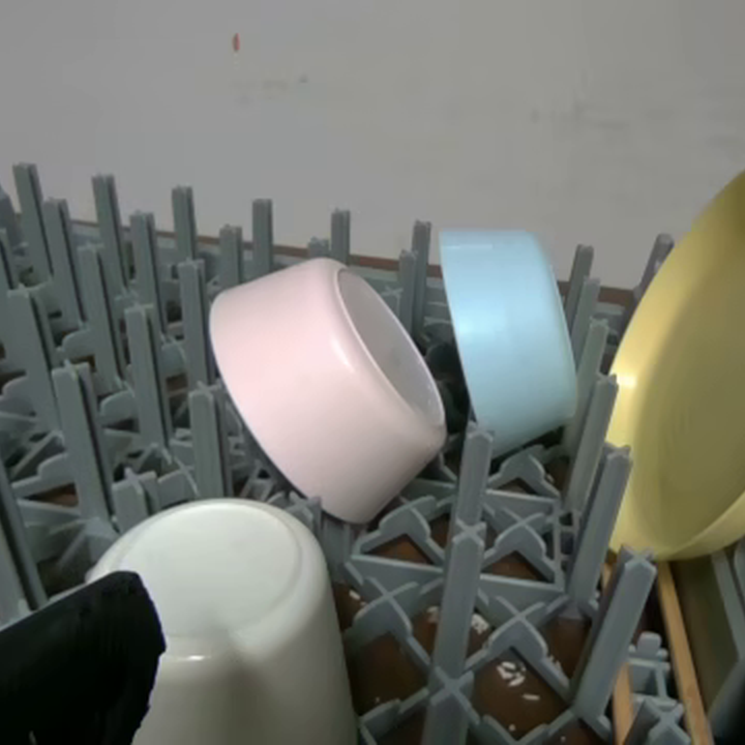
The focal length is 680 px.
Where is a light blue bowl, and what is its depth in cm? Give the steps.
Pixel: (503, 296)
Edge pixels: (489, 232), (533, 438)
Apparent span = √((533 - 489)² + (438 - 232)²) = 211 px
True span ≈ 9.7 cm
Distance from the camera = focal length × true span / apparent span = 680 × 9.7 / 211 = 31.3 cm
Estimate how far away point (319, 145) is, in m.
0.567
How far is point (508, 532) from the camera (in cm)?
30.5
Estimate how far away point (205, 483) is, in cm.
27.4
